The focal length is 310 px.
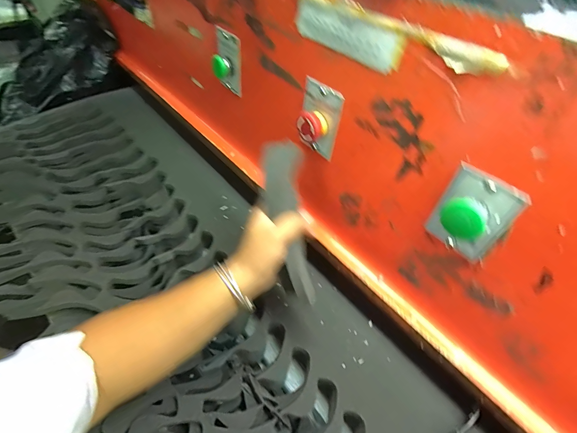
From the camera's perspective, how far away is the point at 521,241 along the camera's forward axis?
0.910 ft

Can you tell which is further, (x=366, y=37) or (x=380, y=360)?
(x=380, y=360)

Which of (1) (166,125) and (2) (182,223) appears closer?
(2) (182,223)

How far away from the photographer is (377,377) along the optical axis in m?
0.43

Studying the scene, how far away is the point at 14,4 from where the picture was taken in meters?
1.01

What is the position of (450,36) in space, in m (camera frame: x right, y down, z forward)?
(0.132, -0.147, 0.251)

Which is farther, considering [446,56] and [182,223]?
[182,223]

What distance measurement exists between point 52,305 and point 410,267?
1.631 feet

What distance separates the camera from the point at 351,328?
0.47 meters

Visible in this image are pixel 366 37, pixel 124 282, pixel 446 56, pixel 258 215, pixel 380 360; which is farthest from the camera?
pixel 124 282

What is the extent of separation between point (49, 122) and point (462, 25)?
84.9 centimetres

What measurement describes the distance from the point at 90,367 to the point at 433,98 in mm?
422

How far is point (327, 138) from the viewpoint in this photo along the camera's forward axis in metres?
0.41

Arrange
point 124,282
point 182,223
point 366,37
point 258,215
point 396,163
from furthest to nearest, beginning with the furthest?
1. point 182,223
2. point 124,282
3. point 258,215
4. point 396,163
5. point 366,37

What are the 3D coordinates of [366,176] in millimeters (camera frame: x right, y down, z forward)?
(98, -50, 389)

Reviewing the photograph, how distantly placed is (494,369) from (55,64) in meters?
1.03

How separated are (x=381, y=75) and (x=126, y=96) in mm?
801

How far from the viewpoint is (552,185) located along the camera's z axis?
9.51 inches

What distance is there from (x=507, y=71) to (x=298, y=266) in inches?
10.49

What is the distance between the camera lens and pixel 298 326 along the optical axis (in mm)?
468

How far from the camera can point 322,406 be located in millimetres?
451

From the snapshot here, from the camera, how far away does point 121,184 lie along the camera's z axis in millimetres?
645

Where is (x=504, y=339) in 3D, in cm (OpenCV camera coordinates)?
(23.5, 13.3, 33.4)
